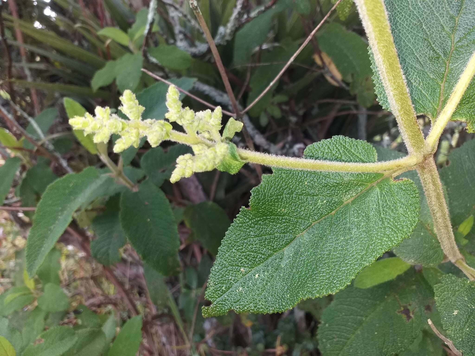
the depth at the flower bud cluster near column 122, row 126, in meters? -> 0.144 m
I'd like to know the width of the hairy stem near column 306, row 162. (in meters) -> 0.004 m
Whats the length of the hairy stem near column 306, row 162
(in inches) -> 3.8 in
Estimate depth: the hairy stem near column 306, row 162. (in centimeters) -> 15.3 cm
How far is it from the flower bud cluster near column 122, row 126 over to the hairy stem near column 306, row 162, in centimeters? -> 6.9 cm
